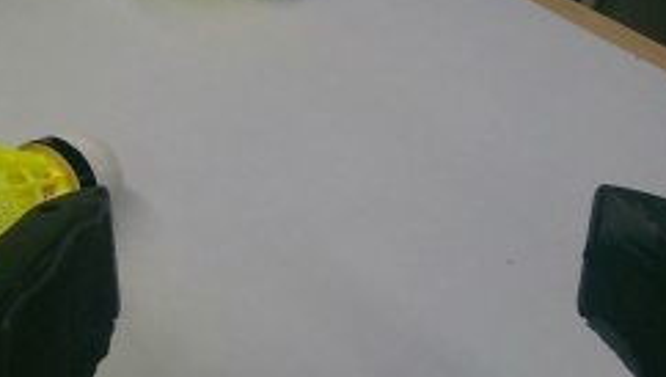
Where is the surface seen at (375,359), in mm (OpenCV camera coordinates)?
(12, 47, 169)

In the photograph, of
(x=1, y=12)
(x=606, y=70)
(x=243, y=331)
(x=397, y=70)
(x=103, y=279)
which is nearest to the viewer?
(x=103, y=279)

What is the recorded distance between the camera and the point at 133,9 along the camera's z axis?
0.259 meters

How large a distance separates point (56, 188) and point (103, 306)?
74 millimetres

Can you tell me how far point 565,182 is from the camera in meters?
0.254

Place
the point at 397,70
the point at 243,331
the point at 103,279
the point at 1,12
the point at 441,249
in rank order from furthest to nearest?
the point at 397,70 > the point at 1,12 > the point at 441,249 > the point at 243,331 > the point at 103,279

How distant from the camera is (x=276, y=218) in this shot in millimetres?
195

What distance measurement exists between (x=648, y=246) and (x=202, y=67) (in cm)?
19.6

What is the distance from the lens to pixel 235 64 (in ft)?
0.823

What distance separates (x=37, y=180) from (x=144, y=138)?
0.064 m

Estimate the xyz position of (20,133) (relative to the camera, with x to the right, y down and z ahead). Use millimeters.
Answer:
(-103, -18, 190)

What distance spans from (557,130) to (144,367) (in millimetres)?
214

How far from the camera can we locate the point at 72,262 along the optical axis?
7.5cm

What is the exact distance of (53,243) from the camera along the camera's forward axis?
7.3 cm

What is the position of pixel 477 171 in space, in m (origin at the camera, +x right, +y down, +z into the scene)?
(0.057, -0.007, 0.243)

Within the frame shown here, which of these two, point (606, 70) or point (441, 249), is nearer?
point (441, 249)

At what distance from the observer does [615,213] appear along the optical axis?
8.9 cm

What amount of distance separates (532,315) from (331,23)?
0.172m

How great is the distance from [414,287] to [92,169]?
4.05 inches

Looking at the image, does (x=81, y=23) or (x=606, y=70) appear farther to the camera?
(x=606, y=70)

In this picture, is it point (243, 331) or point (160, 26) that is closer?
point (243, 331)

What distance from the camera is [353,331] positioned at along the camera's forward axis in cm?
17.3

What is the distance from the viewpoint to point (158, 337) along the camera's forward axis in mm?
155
